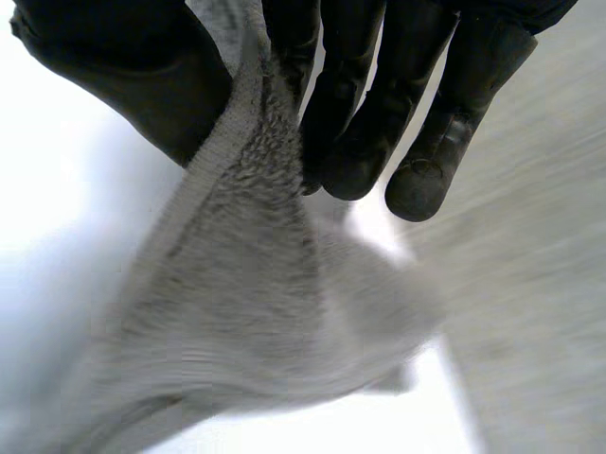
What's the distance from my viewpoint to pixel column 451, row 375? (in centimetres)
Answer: 52.5 cm
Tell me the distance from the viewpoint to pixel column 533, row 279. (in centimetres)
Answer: 50.6 cm
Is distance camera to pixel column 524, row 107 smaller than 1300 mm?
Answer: Yep
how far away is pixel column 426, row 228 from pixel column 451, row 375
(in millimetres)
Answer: 226 mm
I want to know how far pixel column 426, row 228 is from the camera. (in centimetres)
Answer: 61.5 cm
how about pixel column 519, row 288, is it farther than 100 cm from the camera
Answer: Nope
